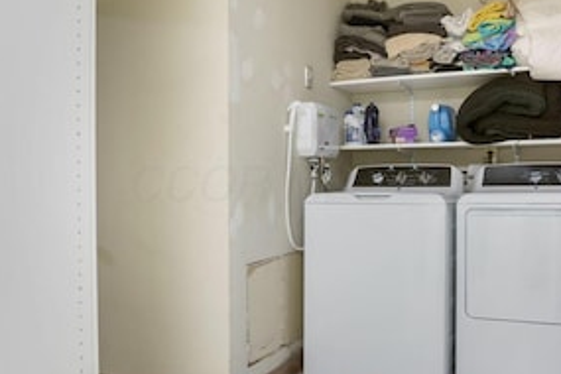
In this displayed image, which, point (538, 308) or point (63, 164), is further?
point (538, 308)

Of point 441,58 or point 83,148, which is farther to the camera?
point 441,58

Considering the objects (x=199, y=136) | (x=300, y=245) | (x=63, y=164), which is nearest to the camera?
(x=63, y=164)

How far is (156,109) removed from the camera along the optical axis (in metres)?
2.75

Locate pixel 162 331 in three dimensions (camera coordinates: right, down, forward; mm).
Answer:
(-581, 707, 2743)

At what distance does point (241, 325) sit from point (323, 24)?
1990mm

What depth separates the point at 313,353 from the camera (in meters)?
3.12

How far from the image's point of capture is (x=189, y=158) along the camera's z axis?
2.67m

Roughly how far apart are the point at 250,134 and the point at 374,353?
131cm

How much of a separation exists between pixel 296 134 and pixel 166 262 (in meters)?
1.03

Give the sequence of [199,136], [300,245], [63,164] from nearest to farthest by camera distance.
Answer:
[63,164], [199,136], [300,245]

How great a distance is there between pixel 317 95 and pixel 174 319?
165 centimetres

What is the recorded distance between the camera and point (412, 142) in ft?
11.6

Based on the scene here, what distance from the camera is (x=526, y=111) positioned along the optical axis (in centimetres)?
318

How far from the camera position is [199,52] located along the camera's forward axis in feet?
8.62

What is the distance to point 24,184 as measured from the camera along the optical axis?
4.21 ft

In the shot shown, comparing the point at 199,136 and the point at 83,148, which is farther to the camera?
the point at 199,136

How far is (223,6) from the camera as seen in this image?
2569 millimetres

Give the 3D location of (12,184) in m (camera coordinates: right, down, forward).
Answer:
(-0.61, -0.01, 1.25)

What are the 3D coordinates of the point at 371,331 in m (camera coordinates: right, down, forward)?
(0.47, 0.76, 2.99)

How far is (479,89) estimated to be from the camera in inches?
131

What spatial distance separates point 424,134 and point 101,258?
2.19 meters

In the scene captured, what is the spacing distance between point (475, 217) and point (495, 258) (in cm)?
23
